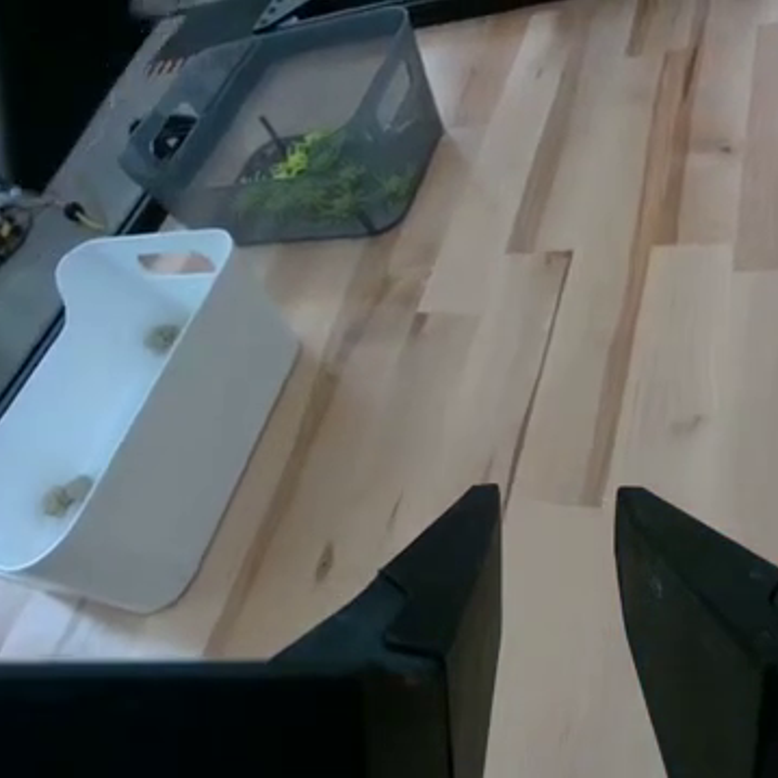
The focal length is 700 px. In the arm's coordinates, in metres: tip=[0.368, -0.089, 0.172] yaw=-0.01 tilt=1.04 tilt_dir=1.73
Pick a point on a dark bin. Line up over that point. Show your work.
Dark bin: pixel (313, 174)
Spot straight below the gripper: (667, 750)
Error right in the image ≈ -0.163 m
Error up in the image ≈ 0.319 m
Image right, in the arm's axes = (cos(yaw), sin(yaw)) = (cos(-0.01), sin(-0.01)) = (1.000, -0.010)
Image up, in the arm's axes = (-sin(yaw), cos(yaw)) = (0.010, 1.000)
Move = error right × image right + error up × image up = -0.163 × (1.000, -0.010) + 0.319 × (0.010, 1.000) = (-0.160, 0.321) m
New position = tip + move = (0.368, -0.089) + (-0.160, 0.321) = (0.208, 0.232) m
Distance to move = √((-0.160)² + 0.321²) = 0.359 m
Lined up to begin with (within 0.02 m)? 0.359 ≥ 0.02, so no
